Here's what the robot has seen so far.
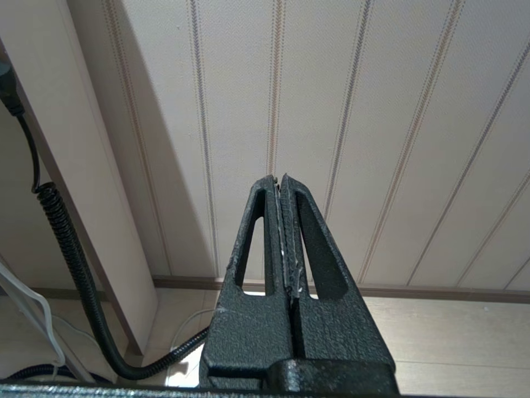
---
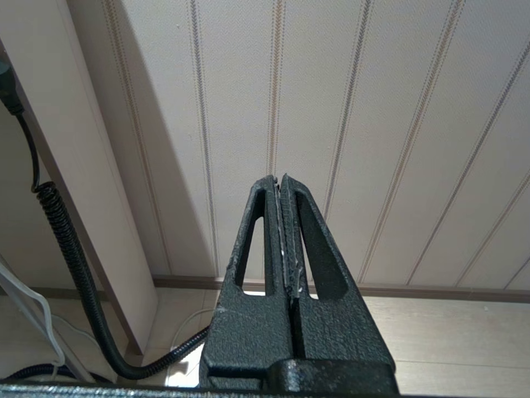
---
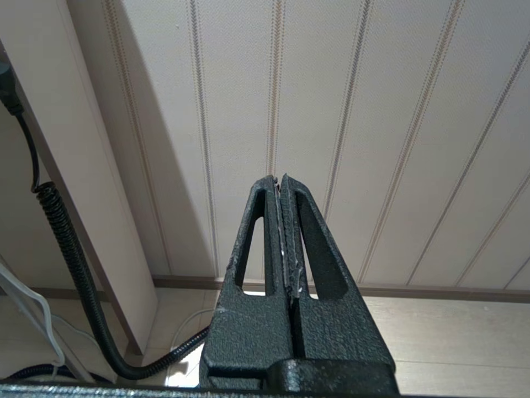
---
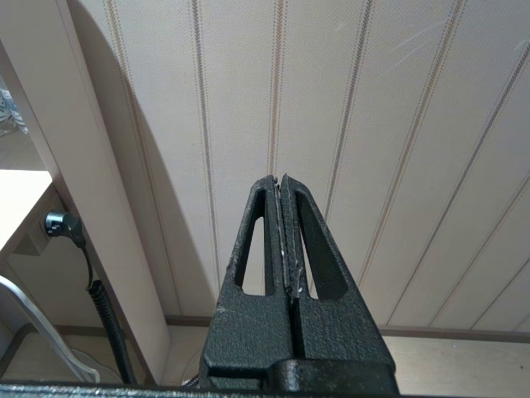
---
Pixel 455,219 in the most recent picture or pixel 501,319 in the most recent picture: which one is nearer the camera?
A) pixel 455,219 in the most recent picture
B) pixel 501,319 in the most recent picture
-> A)
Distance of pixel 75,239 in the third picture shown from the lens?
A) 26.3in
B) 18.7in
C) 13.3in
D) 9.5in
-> B)
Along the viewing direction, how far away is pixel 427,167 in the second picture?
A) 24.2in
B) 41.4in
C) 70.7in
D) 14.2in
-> A)
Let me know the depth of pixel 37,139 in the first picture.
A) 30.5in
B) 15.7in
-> B)
